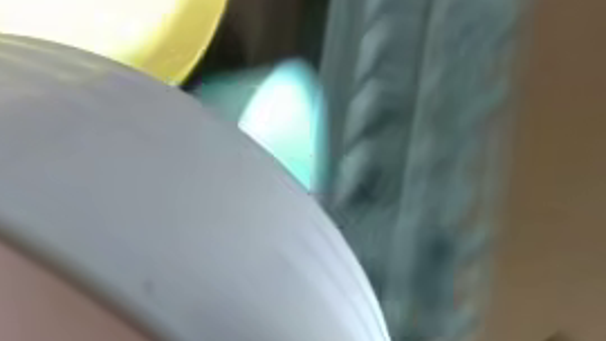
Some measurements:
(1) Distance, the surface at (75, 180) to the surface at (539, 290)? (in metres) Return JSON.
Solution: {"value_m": 1.020}
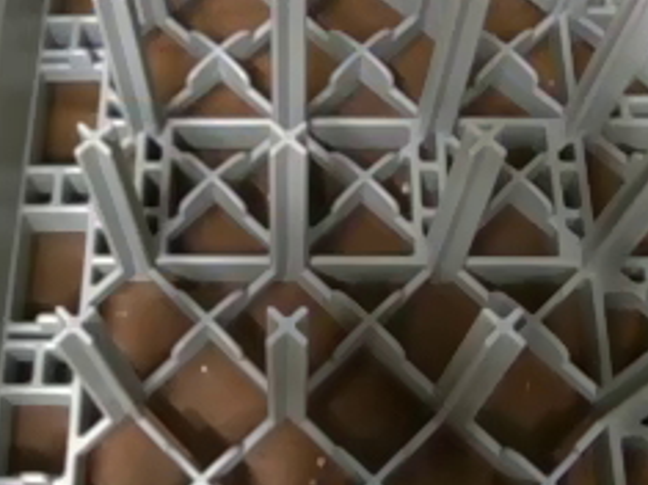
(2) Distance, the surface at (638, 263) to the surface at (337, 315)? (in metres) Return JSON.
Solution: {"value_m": 0.106}
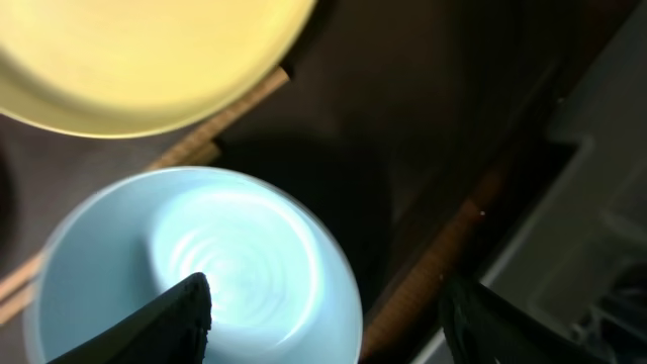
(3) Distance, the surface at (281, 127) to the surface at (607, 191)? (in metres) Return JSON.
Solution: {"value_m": 0.138}
